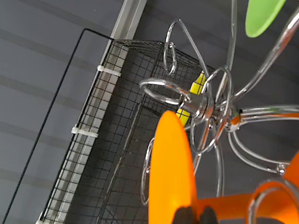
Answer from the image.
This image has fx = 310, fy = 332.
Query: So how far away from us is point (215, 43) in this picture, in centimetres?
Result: 52.8 cm.
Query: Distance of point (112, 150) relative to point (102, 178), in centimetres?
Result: 3.9 cm.
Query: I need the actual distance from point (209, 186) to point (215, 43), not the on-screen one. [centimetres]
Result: 23.6 cm.
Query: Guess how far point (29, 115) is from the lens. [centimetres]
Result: 48.3 cm.
